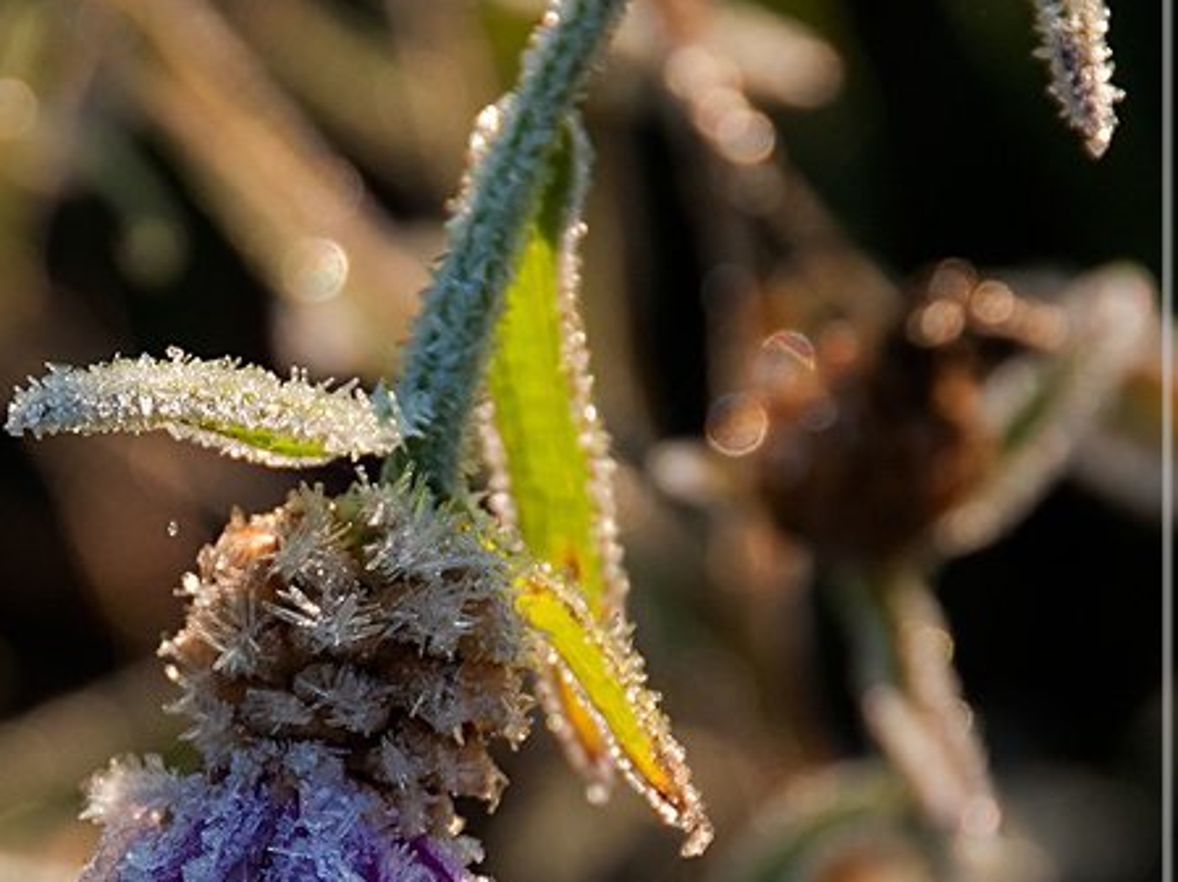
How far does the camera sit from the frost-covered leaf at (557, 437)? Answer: About 16.0 centimetres.
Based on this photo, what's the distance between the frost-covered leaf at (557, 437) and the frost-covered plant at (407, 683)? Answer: About 2.2 centimetres.
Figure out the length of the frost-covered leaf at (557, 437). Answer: About 2.6 centimetres.
